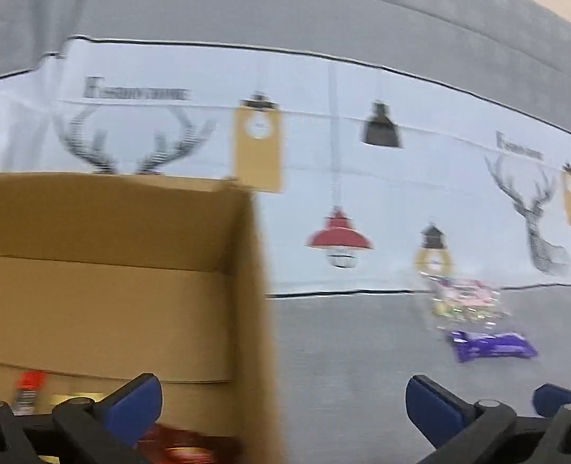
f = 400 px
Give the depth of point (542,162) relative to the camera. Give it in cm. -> 62.1 cm
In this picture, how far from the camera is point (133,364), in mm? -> 294 mm
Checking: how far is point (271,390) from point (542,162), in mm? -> 686 mm
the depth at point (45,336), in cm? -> 29.3 cm
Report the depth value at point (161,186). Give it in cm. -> 33.1 cm
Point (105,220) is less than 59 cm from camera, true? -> yes
